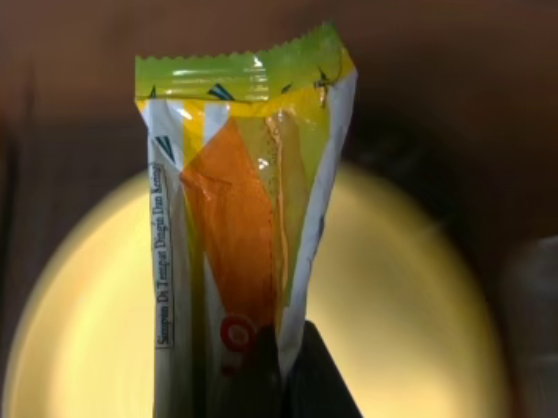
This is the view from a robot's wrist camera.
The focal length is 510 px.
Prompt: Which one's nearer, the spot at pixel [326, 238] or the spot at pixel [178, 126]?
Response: spot at pixel [178, 126]

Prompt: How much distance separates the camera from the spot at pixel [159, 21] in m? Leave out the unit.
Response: 0.287

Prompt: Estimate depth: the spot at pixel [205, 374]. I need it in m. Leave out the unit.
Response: 0.092

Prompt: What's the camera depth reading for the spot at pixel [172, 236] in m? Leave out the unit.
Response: 0.091

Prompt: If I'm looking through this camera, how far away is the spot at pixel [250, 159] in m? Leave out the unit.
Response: 0.087

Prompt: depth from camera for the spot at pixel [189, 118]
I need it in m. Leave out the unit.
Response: 0.088

